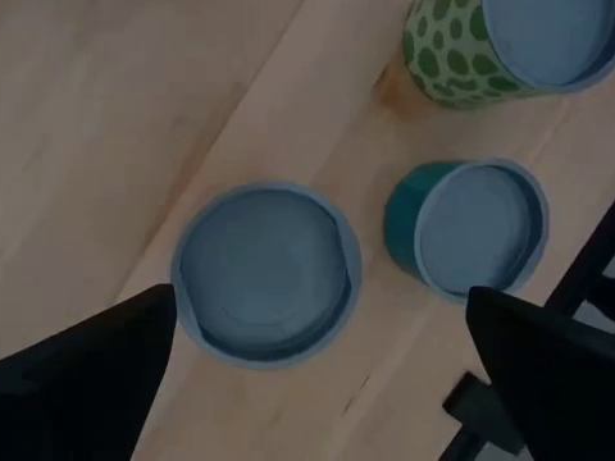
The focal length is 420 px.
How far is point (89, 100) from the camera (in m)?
0.17
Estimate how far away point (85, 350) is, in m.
0.07
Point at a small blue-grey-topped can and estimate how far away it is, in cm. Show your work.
Position in the image: (465, 209)
Opposite edges: (384, 233), (547, 228)
Size in the image = sqrt((547 - 384)**2 + (233 - 228)**2) = 163 px
Actual size ~ 7.2 cm
Depth = focal length * actual size / size in the image = 420 * 7.2 / 163 = 18.6 cm
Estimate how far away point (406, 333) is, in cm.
22.2
